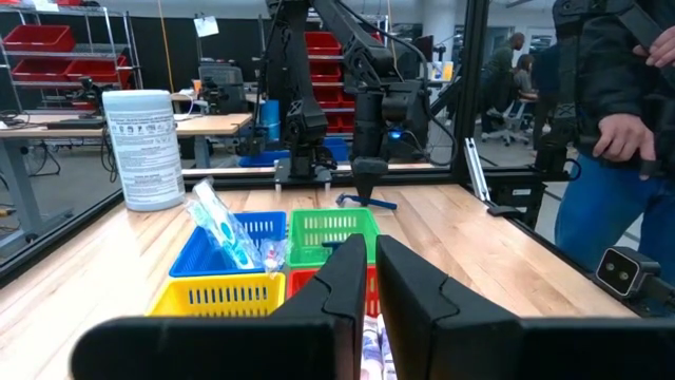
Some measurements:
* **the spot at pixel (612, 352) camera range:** 3.5 centimeters
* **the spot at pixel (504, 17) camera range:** 394.7 centimeters
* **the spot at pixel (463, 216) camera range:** 61.7 centimeters
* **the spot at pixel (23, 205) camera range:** 231.3 centimeters
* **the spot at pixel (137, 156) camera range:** 59.2 centimeters
